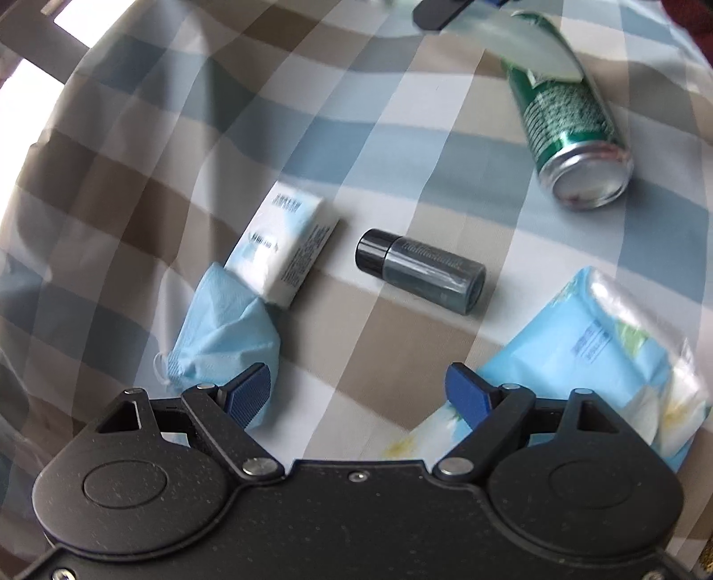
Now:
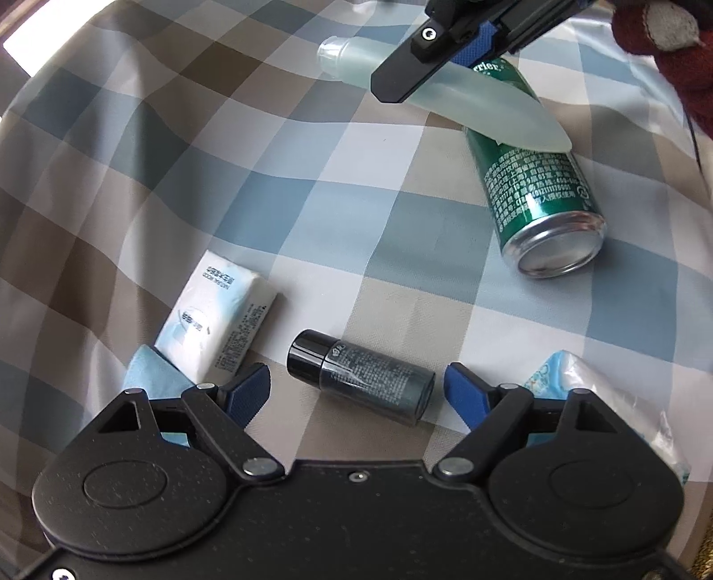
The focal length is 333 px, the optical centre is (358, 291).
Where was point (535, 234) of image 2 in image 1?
[565, 161]
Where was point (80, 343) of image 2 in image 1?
[150, 271]
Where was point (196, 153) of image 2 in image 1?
[263, 102]
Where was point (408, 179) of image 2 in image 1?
[459, 121]
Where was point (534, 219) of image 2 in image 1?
[563, 147]
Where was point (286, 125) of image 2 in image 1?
[346, 76]
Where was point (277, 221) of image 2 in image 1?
[340, 158]
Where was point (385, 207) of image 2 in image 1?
[437, 144]
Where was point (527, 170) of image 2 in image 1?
[558, 106]
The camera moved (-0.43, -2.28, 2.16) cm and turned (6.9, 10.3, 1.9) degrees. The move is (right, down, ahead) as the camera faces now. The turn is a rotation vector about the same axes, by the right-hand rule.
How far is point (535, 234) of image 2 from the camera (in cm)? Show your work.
Same point in image 1: (565, 161)
Lens distortion: too large to triangulate
Depth: about 12.3 cm
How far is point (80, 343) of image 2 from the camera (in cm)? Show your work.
Same point in image 1: (150, 271)
Lens distortion: too large to triangulate
Depth: about 19.4 cm
